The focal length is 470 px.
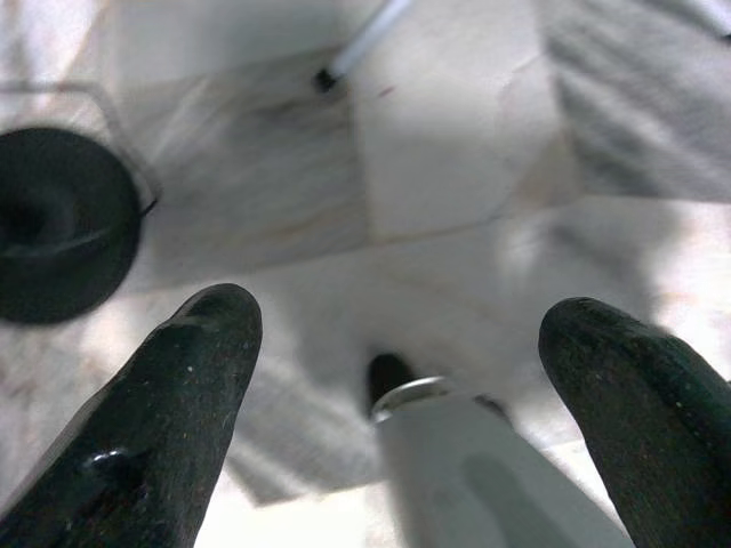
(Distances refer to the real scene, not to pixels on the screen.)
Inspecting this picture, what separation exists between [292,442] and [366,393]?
11.9cm

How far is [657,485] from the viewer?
0.066m

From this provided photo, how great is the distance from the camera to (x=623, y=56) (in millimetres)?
673

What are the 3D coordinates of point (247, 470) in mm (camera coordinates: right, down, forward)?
(-170, 269, 624)

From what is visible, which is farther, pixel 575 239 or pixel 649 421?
pixel 575 239

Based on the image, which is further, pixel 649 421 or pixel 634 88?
pixel 634 88

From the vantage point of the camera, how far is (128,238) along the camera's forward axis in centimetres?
64.4

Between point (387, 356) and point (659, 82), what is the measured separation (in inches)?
21.94

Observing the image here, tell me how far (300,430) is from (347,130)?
0.425 m

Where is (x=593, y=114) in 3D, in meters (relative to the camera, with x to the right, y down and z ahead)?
(0.318, -0.228, 0.665)

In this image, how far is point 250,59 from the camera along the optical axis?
0.695 metres

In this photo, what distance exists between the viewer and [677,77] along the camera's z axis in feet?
2.193

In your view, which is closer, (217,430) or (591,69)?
(217,430)

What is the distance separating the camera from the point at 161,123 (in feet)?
2.218

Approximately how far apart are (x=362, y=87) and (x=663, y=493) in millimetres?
678

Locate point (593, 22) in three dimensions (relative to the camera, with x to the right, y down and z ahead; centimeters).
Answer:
(32.5, -37.0, 67.9)

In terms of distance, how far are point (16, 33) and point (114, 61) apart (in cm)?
16.0

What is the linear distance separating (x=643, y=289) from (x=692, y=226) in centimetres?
11.5

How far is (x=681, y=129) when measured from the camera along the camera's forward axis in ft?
2.168

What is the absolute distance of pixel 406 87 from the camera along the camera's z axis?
66.8 cm

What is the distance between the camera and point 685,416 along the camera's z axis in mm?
61
